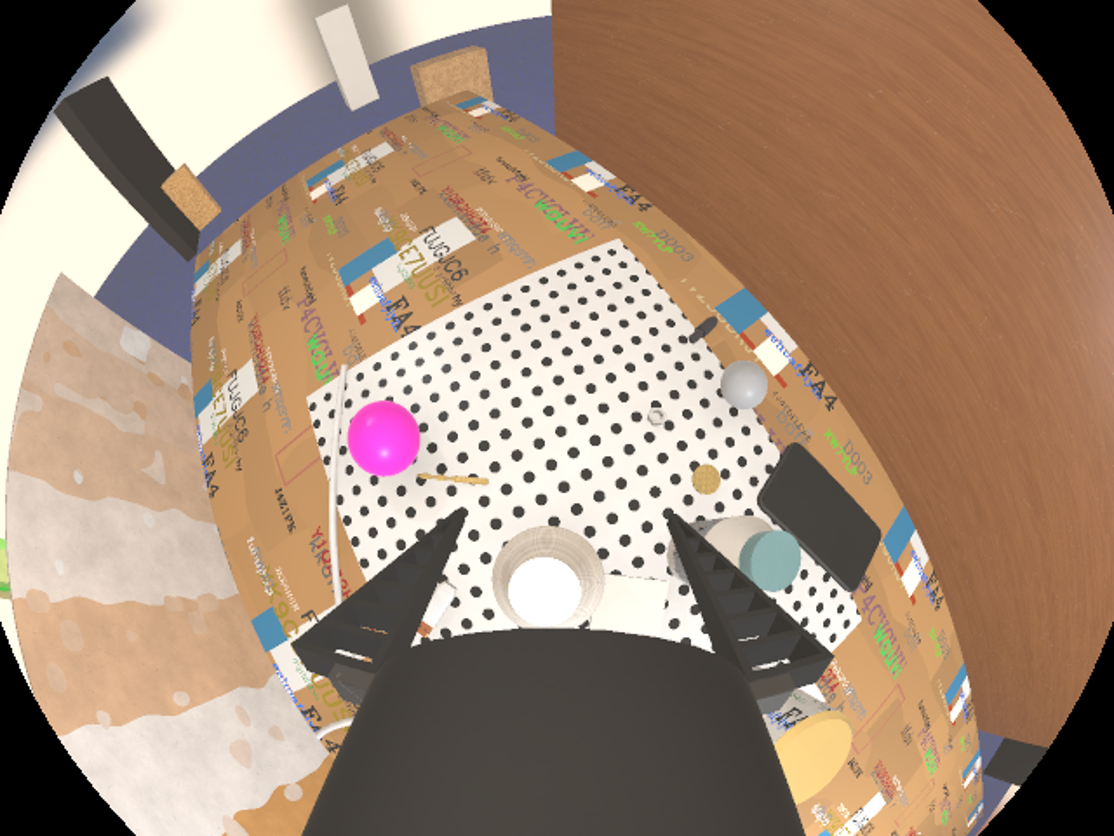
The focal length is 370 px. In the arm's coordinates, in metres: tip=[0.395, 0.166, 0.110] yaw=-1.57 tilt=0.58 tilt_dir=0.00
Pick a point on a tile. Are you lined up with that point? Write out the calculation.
Tile: at (630, 605)
Where the gripper would land: (565, 524)
Gap right in the image ≈ 0.049 m
Gap up in the image ≈ -0.060 m
Image right, in the arm's axes = (cos(yaw), sin(yaw)) = (cos(-1.57), sin(-1.57)) = (0.001, -1.000)
Image up, in the arm's axes = (-sin(yaw), cos(yaw)) = (1.000, 0.001)
Move = gap right × image right + gap up × image up = 0.049 × (0.001, -1.000) + (-0.060) × (1.000, 0.001) = (-0.060, -0.049) m
Target = tip + move = (0.395, 0.166) + (-0.060, -0.049) = (0.335, 0.117) m
Length of the move = √((-0.060)² + (-0.049)²) = 0.077 m
Lined up (within 0.02 m)? 0.077 ≥ 0.02, so no
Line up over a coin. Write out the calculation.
Coin: at (705, 479)
Where the gripper would land: (565, 524)
Gap right in the image ≈ 0.108 m
Gap up in the image ≈ 0.033 m
Image right, in the arm's axes = (cos(yaw), sin(yaw)) = (cos(-1.57), sin(-1.57)) = (0.001, -1.000)
Image up, in the arm's axes = (-sin(yaw), cos(yaw)) = (1.000, 0.001)
Move = gap right × image right + gap up × image up = 0.108 × (0.001, -1.000) + 0.033 × (1.000, 0.001) = (0.033, -0.108) m
Target = tip + move = (0.395, 0.166) + (0.033, -0.108) = (0.428, 0.058) m
Length of the move = √(0.033² + (-0.108)²) = 0.113 m
Already lined up (within 0.02 m)? 0.113 ≥ 0.02, so no
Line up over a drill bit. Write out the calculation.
Drill bit: at (455, 478)
Where the gripper would land: (565, 524)
Gap right in the image ≈ -0.084 m
Gap up in the image ≈ 0.031 m
Image right, in the arm's axes = (cos(yaw), sin(yaw)) = (cos(-1.57), sin(-1.57)) = (0.001, -1.000)
Image up, in the arm's axes = (-sin(yaw), cos(yaw)) = (1.000, 0.001)
Move = gap right × image right + gap up × image up = -0.084 × (0.001, -1.000) + 0.031 × (1.000, 0.001) = (0.031, 0.084) m
Target = tip + move = (0.395, 0.166) + (0.031, 0.084) = (0.426, 0.250) m
Length of the move = √(0.031² + 0.084²) = 0.090 m
Already lined up (within 0.02 m)? 0.090 ≥ 0.02, so no
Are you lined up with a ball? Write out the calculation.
Ball: at (383, 438)
Where the gripper would land: (565, 524)
Gap right in the image ≈ -0.123 m
Gap up in the image ≈ 0.048 m
Image right, in the arm's axes = (cos(yaw), sin(yaw)) = (cos(-1.57), sin(-1.57)) = (0.001, -1.000)
Image up, in the arm's axes = (-sin(yaw), cos(yaw)) = (1.000, 0.001)
Move = gap right × image right + gap up × image up = -0.123 × (0.001, -1.000) + 0.048 × (1.000, 0.001) = (0.048, 0.123) m
Target = tip + move = (0.395, 0.166) + (0.048, 0.123) = (0.443, 0.289) m
Length of the move = √(0.048² + 0.123²) = 0.132 m
Lined up (within 0.02 m)? 0.132 ≥ 0.02, so no
